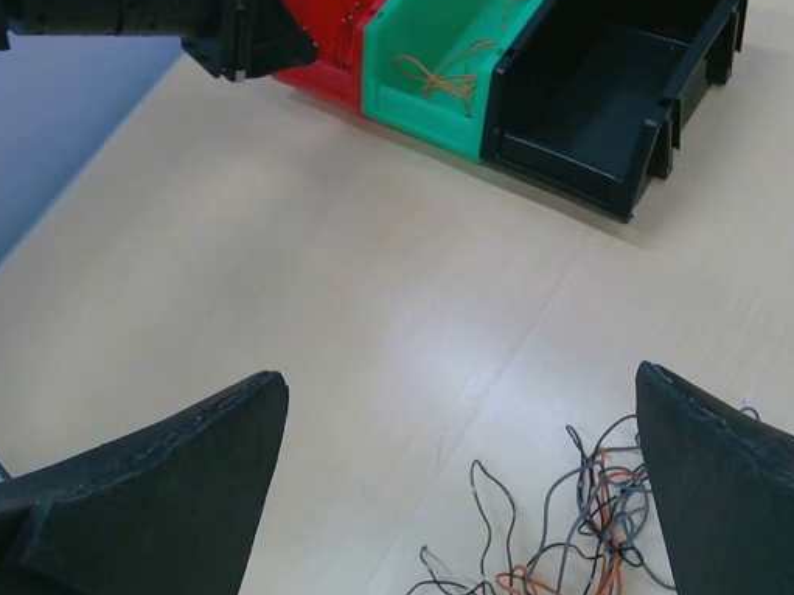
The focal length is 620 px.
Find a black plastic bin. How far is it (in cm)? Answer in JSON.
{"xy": [598, 84], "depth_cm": 46.9}
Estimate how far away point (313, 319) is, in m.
0.458
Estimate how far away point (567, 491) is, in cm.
36.1
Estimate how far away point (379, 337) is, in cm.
43.6
